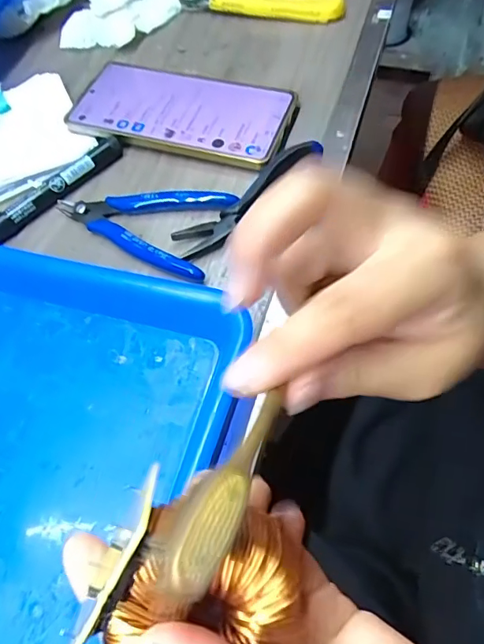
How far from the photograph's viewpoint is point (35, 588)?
229 mm

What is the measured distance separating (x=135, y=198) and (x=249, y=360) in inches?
8.83

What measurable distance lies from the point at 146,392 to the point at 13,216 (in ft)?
0.53

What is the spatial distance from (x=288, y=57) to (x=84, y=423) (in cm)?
33.0

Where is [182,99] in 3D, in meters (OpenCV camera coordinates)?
(-0.045, -0.167, 0.372)

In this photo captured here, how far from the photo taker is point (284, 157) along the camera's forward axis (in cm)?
32.6

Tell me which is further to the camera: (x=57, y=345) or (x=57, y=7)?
(x=57, y=7)

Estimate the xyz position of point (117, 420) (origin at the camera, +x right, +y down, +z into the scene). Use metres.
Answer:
(-0.070, 0.056, 0.267)

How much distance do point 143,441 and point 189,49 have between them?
1.099ft

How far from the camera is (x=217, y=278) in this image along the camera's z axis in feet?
1.01

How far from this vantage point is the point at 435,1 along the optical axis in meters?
1.31

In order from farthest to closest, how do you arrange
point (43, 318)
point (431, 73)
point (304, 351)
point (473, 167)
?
point (431, 73) > point (473, 167) > point (43, 318) > point (304, 351)

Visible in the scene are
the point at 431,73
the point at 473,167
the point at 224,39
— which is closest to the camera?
the point at 224,39

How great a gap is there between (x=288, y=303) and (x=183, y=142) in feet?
0.70

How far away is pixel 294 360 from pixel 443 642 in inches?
9.60

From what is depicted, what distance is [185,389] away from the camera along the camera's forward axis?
27.2 centimetres

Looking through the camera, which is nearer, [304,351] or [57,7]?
[304,351]

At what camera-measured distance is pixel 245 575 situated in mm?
122

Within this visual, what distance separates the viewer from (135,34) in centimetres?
41.8

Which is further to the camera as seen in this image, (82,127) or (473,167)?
(473,167)

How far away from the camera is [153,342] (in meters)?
0.29

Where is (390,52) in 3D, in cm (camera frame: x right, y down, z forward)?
(39.3, -71.3, 132.0)

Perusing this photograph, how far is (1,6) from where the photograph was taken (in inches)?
16.84
